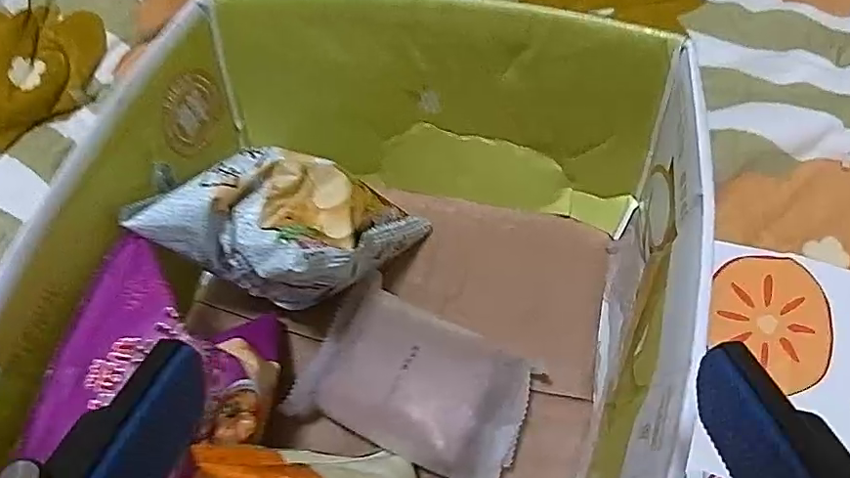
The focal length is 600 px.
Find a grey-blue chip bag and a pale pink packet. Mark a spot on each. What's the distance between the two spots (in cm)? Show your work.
Grey-blue chip bag: at (279, 237), depth ≈ 25.4 cm
Pale pink packet: at (416, 393), depth ≈ 25.0 cm
Difference in the image plane ≈ 9.0 cm
Depth difference = 25.4 − 25.0 = 0.4 cm
Total distance = √(difference in the image plane² + depth difference²) = √(9.0² + 0.4²) = 9.0 cm
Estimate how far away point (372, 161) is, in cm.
34.2
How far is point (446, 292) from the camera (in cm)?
31.1
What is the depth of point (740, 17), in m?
0.693
